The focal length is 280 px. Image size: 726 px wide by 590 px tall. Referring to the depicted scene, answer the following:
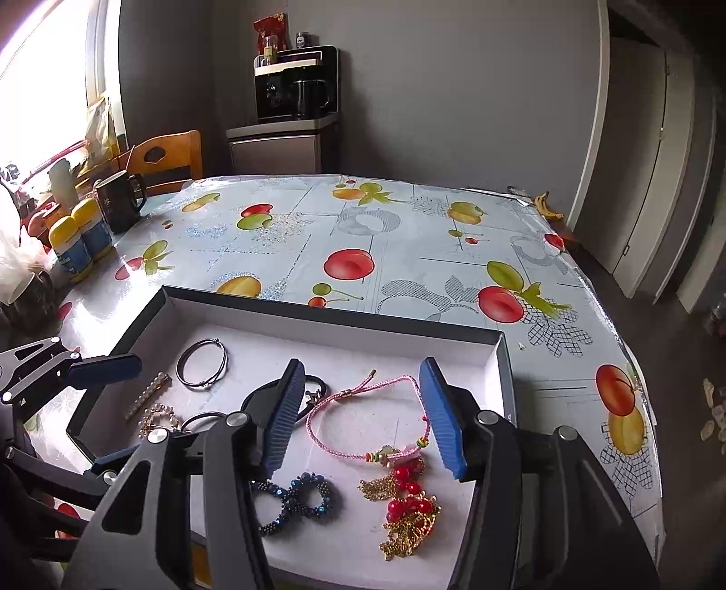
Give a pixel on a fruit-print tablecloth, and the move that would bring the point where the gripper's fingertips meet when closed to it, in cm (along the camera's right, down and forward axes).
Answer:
[363,227], offset (0.4, -13.1, 24.2)

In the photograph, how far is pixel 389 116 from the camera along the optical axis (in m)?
1.09

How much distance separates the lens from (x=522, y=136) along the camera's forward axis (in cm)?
99.9

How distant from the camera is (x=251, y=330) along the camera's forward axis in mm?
225

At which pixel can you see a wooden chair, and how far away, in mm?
(168, 157), 589 mm

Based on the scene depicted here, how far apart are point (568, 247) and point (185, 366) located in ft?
4.29

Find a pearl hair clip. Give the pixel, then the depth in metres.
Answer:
[147, 395], 0.169 metres

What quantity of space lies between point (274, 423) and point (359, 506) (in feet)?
0.33

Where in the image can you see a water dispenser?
(295,100)

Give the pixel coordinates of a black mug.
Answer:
(119,200)

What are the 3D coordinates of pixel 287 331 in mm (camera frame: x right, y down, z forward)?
(-58, 27, 217)

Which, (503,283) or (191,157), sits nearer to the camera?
(503,283)

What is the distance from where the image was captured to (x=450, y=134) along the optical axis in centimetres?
108.9

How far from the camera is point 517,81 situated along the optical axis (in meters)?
0.82

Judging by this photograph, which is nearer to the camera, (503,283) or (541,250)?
(503,283)

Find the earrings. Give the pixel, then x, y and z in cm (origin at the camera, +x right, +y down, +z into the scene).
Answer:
[408, 504], at (2.6, 11.1, 11.8)

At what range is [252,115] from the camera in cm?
113.0

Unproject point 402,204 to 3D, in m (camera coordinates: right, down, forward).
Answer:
(0.069, -0.151, 0.431)

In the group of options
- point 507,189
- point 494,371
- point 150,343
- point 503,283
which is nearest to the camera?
point 494,371

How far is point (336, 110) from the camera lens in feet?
3.54

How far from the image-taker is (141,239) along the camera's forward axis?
0.38 metres

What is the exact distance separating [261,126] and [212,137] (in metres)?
0.55

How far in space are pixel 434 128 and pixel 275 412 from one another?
4.419 feet
